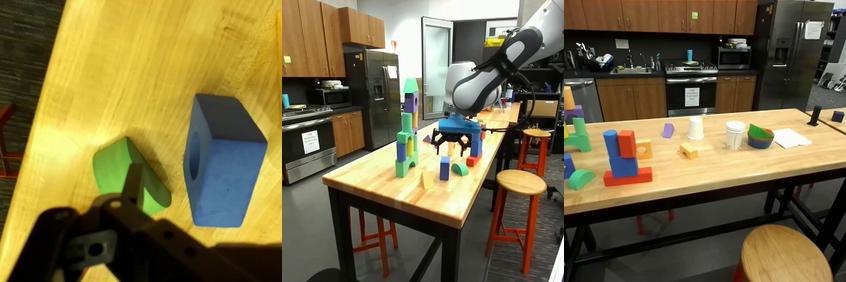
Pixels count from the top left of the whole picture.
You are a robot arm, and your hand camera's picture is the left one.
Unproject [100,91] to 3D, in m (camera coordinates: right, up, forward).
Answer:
(-0.032, 0.041, 0.247)

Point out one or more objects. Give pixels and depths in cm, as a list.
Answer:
- green half-round block (112, 165): 25.2 cm

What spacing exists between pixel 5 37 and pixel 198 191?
1195 millimetres

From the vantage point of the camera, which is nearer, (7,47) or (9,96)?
(7,47)

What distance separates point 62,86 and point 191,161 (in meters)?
0.121

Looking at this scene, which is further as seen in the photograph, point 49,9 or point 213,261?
point 49,9

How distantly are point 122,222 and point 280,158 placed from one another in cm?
22.0

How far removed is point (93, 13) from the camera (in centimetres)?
21.8

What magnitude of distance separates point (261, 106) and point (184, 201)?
0.406 ft

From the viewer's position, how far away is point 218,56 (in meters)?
0.230

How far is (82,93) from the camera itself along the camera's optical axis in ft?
0.816

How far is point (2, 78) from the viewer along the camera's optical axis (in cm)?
126.0

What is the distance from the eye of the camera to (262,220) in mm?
313

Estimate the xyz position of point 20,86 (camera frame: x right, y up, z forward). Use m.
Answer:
(-0.490, 0.222, 1.278)

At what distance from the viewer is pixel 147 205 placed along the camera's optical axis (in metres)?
0.251

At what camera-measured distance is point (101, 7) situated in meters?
0.216

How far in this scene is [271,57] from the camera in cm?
22.8
